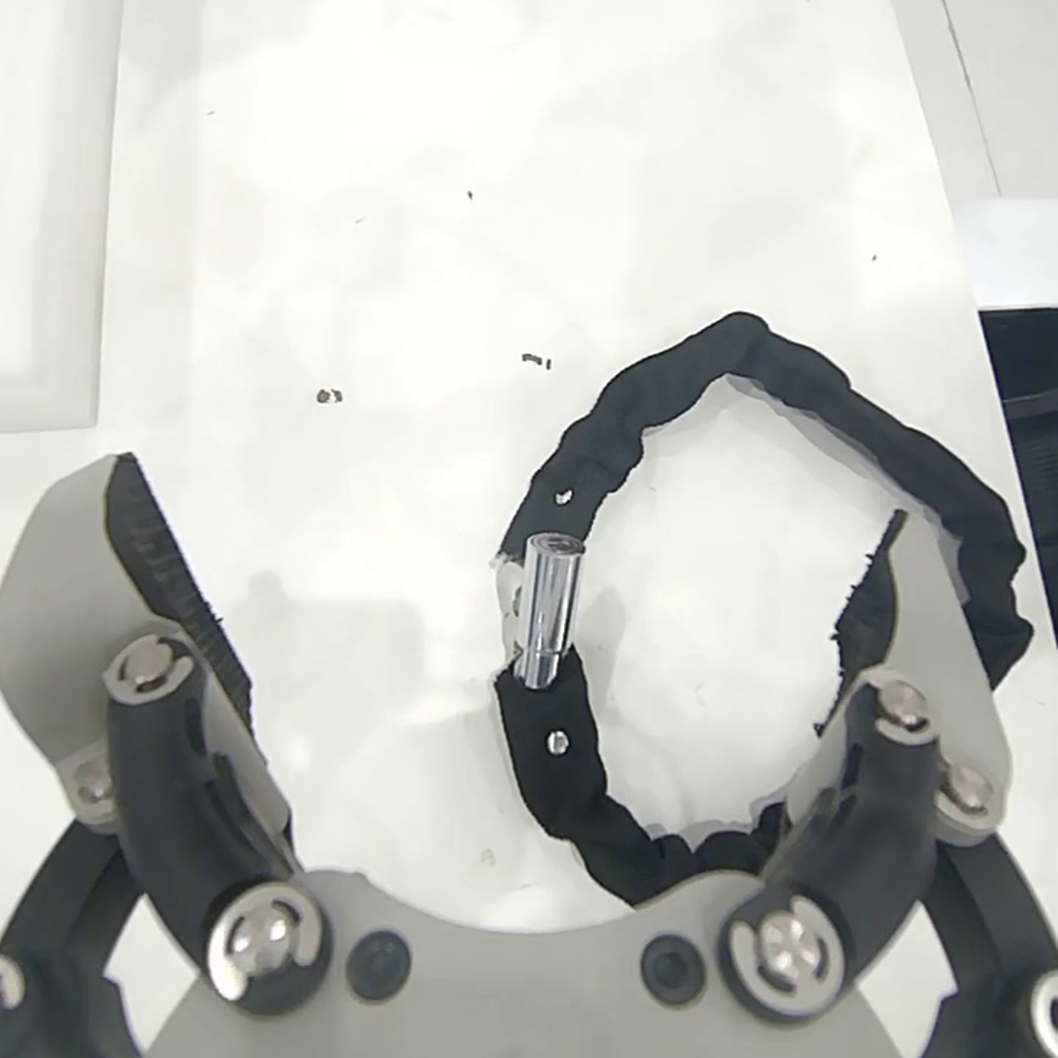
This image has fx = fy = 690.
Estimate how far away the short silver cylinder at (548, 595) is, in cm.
22.3
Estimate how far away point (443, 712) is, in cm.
23.9
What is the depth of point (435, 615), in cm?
24.7
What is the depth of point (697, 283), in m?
0.29
